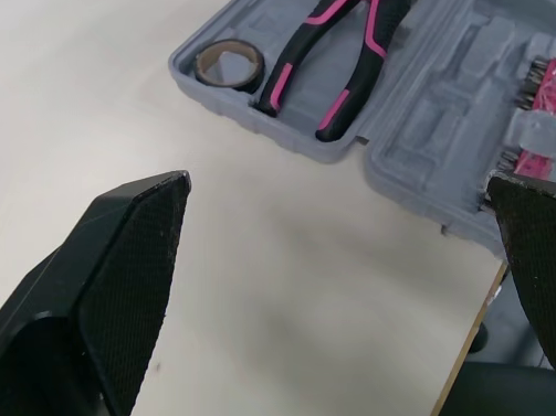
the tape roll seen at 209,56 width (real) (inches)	1.7
